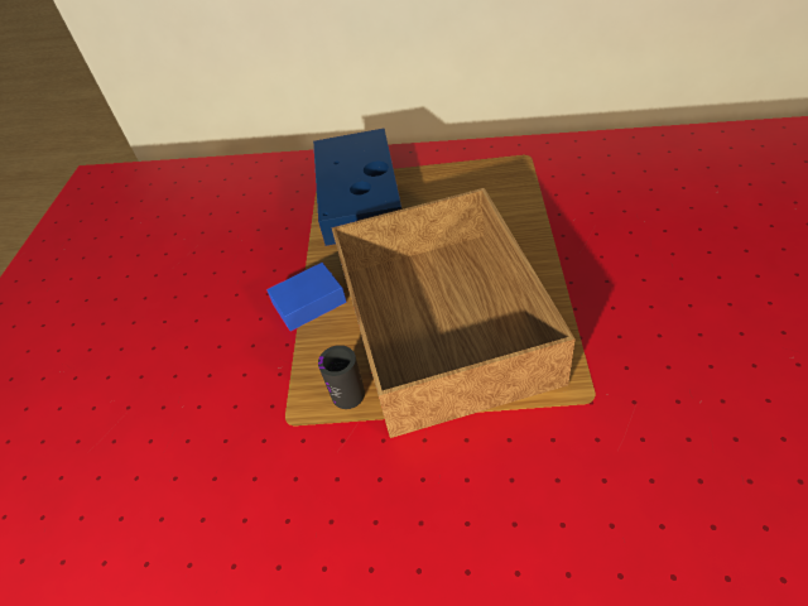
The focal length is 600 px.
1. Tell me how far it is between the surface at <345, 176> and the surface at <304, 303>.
208 millimeters.
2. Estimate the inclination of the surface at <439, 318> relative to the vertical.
90°.
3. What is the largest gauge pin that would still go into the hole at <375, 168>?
33 millimeters.
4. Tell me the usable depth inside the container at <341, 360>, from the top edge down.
54 millimeters.
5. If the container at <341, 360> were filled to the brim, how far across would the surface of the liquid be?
26 millimeters.
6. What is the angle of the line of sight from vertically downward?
42°.
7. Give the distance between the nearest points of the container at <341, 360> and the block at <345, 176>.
209 millimeters.
